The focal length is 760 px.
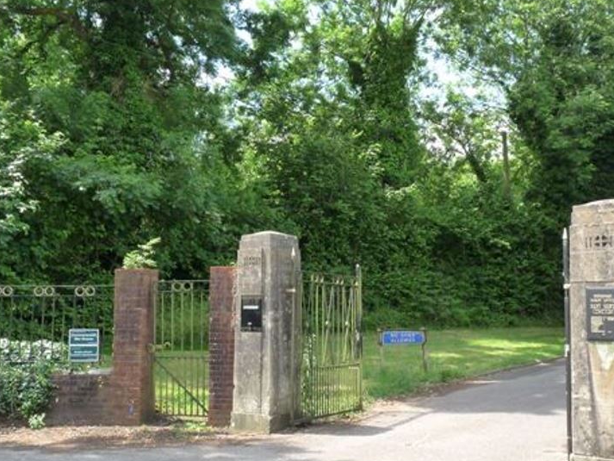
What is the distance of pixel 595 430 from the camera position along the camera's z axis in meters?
7.63

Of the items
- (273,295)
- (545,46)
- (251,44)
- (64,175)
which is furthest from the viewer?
(545,46)

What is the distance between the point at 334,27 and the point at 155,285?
81.5 ft

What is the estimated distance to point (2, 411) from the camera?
35.3 ft

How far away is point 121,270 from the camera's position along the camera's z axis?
10708 millimetres

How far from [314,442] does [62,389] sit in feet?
12.4

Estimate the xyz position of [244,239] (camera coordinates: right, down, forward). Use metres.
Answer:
(-0.84, 0.12, 10.42)

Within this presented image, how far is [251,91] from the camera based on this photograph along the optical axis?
28346 millimetres

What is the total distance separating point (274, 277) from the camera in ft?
33.2

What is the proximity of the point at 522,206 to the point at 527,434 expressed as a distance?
2386 centimetres

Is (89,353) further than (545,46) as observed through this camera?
No

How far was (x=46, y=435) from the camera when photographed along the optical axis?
10181mm

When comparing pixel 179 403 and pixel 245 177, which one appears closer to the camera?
pixel 179 403

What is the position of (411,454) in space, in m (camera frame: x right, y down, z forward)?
(1.19, 2.56, 8.65)

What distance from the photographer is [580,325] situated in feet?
25.6

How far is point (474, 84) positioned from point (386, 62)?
201 inches

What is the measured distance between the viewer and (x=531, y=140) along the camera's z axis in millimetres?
31262

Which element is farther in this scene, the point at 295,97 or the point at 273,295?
the point at 295,97

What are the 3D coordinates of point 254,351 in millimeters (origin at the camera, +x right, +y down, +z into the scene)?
(-689, 1587, 10055)

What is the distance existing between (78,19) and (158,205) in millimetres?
6638

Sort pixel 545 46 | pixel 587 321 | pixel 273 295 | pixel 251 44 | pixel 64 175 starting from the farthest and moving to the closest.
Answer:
pixel 545 46 → pixel 251 44 → pixel 64 175 → pixel 273 295 → pixel 587 321

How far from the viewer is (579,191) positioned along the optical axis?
30.6 metres

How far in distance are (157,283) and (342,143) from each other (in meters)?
17.9
